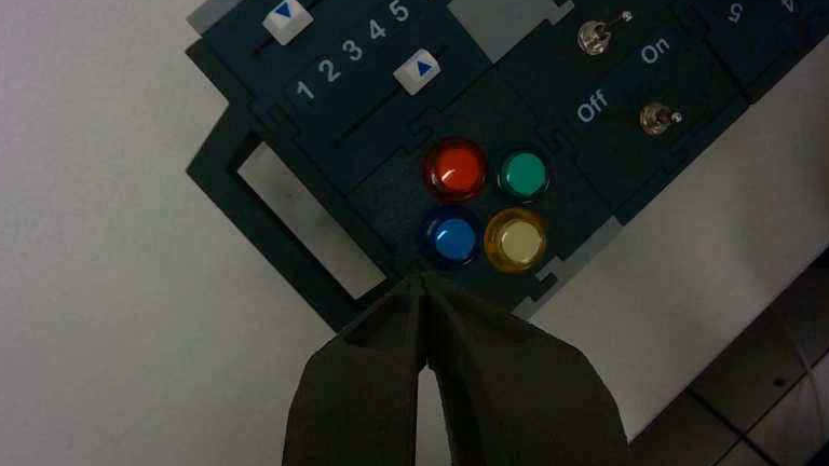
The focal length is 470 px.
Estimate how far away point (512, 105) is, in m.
0.232
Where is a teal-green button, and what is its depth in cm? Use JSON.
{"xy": [522, 174], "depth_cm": 22.5}
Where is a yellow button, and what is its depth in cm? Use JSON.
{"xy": [516, 242], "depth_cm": 22.6}
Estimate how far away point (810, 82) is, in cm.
34.9
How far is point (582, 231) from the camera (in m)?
0.240
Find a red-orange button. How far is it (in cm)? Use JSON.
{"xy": [456, 167], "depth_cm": 22.0}
